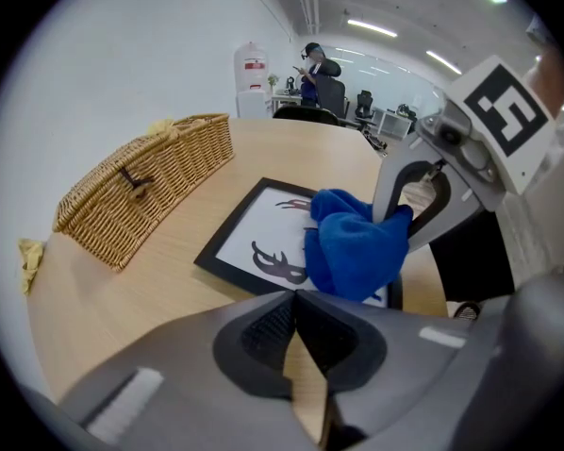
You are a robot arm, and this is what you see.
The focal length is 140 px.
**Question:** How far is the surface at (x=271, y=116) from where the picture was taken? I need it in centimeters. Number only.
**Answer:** 142.7

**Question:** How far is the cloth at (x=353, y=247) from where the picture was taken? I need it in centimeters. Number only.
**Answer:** 8.4

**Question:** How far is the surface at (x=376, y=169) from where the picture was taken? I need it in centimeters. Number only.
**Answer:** 27.6

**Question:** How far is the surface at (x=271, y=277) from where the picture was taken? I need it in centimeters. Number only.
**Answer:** 12.5

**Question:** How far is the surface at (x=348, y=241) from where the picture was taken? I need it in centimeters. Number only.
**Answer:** 8.6

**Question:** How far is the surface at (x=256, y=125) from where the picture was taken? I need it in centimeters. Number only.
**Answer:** 45.7

